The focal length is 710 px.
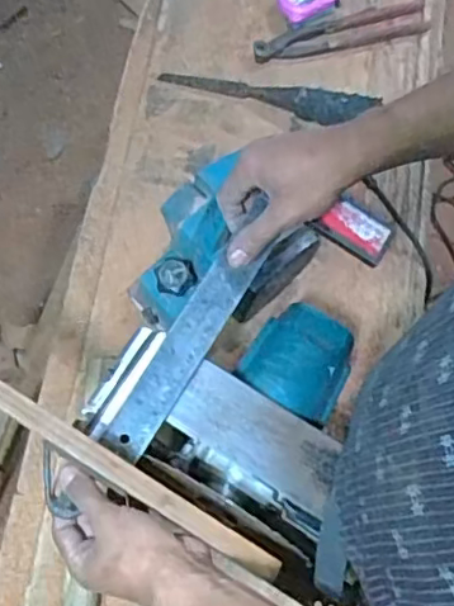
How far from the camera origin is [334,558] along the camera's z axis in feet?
1.584

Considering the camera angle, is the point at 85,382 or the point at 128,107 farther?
the point at 128,107

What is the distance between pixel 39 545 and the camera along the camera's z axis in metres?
0.741

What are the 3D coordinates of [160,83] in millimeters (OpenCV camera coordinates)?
(-90, -295, 947)

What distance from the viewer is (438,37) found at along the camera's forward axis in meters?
0.940

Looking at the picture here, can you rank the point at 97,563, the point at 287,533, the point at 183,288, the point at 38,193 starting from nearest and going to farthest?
1. the point at 97,563
2. the point at 287,533
3. the point at 183,288
4. the point at 38,193

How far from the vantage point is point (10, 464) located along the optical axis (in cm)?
95.8

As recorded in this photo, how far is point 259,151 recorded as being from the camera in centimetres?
58.9

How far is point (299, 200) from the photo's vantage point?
575 mm

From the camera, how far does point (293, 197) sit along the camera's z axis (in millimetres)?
576

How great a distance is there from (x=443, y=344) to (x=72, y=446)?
0.958ft

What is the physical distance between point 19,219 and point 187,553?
1.547 meters

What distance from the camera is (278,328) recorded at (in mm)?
662

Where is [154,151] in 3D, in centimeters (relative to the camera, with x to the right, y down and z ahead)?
(-9.6, -19.7, 92.0)

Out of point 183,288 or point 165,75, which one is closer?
point 183,288

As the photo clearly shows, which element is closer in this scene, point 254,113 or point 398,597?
point 398,597

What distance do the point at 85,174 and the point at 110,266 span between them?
45.10 inches

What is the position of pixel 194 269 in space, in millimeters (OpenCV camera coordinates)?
(-36, -37, 774)

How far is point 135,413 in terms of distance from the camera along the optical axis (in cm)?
57.3

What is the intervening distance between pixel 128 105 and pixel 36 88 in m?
1.200

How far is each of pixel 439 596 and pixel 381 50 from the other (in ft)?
2.496

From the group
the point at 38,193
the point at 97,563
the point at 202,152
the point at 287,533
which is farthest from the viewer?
the point at 38,193

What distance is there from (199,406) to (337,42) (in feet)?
1.899
